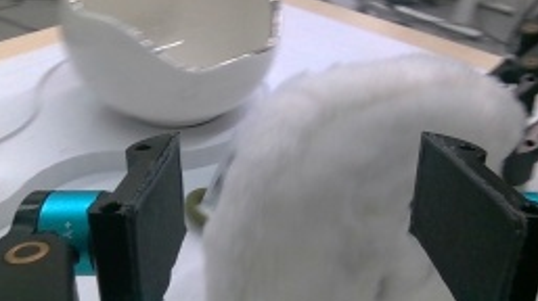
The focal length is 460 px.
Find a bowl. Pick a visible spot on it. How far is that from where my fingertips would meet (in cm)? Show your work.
Where the fingertips would meet: pixel (298, 193), depth ≈ 11.4 cm
Bowl: pixel (166, 38), depth ≈ 34.4 cm
Forward = object depth - fingertip depth = 34.4 - 11.4 = 23.0 cm
Right of the fingertips ≈ -8.0 cm
Down from the fingertips ≈ -10.2 cm
Straight-line distance = √(forward² + right² + down²) = √(23.0² + (-8.0)² + (-10.2)²) = 26.4 cm
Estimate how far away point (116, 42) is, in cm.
23.7
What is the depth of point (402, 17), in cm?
272.4
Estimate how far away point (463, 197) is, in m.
0.082
